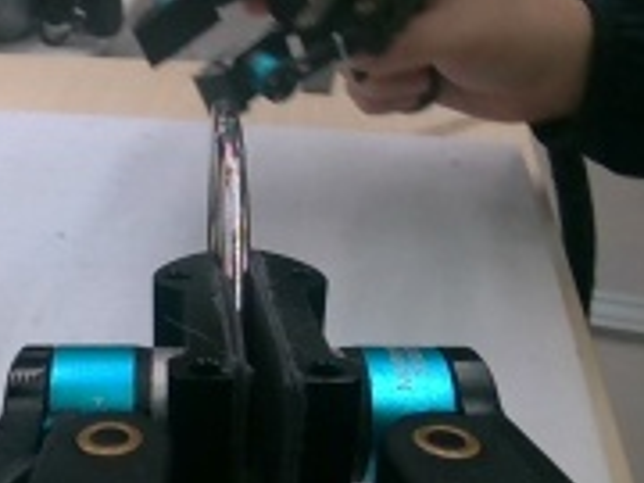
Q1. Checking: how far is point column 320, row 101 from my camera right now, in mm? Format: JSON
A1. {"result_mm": 512}

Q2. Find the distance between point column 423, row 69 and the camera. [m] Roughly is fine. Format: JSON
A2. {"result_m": 0.38}

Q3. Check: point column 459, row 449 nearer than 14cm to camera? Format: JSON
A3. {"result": true}

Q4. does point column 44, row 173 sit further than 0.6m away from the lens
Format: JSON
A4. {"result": false}

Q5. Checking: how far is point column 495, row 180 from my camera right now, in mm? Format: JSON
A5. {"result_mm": 457}

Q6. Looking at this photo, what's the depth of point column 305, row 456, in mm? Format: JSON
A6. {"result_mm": 79}

